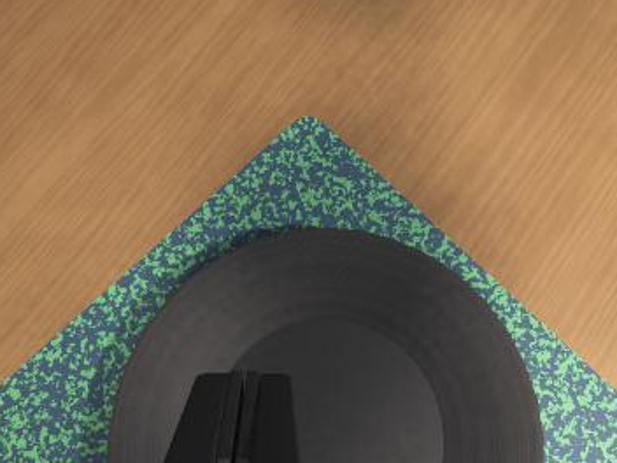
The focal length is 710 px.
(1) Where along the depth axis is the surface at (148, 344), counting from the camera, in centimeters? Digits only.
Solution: 37.0
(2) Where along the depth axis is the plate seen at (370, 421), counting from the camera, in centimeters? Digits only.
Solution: 37.0
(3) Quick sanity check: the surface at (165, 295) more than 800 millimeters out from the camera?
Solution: Nope.
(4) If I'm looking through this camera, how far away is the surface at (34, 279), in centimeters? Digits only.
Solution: 40.8
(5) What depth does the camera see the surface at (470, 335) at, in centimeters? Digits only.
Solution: 36.6
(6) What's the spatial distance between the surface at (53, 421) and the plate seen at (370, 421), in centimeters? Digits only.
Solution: 16.8
